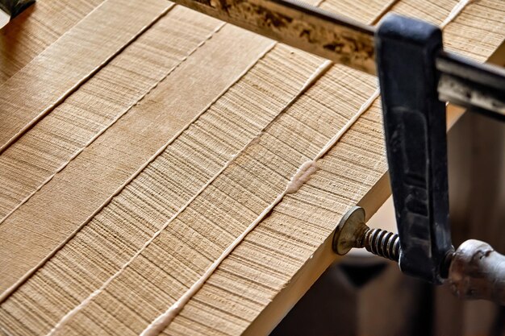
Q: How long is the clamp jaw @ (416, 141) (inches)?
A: Approximately 5.1 inches.
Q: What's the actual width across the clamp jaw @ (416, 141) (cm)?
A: Approximately 2.9 centimetres.
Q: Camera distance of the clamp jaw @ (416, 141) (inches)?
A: Approximately 23.4 inches.
